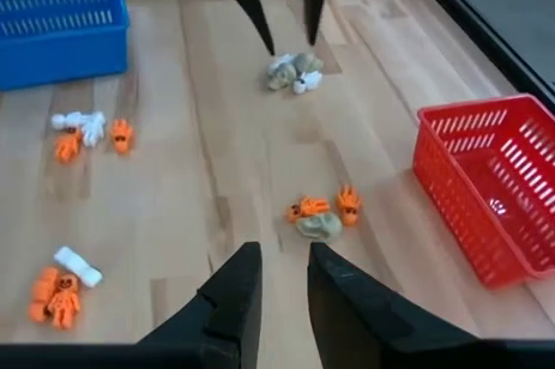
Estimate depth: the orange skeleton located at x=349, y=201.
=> 31cm.
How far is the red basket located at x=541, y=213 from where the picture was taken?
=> 32cm.
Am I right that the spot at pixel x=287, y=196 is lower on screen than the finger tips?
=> No.
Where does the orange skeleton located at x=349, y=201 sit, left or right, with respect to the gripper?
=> Right.
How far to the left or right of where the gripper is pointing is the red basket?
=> Right: 23cm.
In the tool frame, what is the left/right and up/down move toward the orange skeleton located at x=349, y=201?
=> Right: 6cm; down: 6cm.
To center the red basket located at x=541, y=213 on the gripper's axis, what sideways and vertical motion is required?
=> Right: 23cm; down: 7cm.
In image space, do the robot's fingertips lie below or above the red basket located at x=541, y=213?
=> Below.
